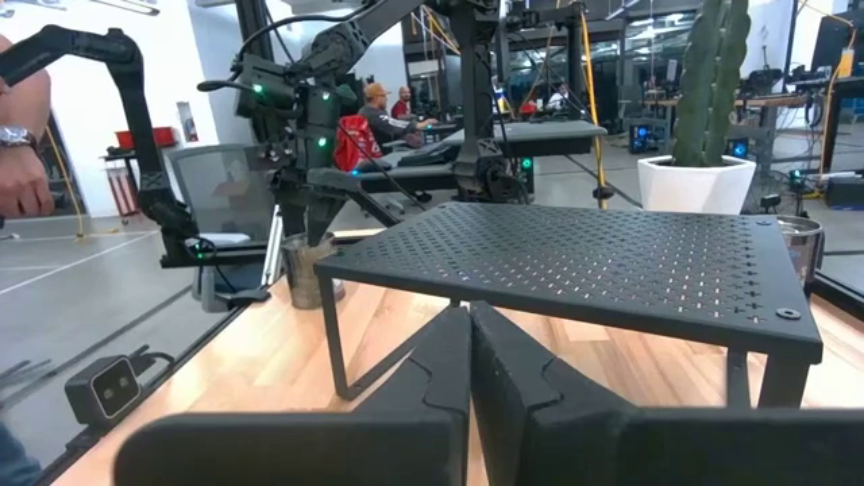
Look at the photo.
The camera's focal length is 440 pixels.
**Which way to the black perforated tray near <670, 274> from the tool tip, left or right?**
I'm going with right.

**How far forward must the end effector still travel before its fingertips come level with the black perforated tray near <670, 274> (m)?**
About 0.152 m.

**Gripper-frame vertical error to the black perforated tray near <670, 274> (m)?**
It's 0.056 m down in the gripper's frame.

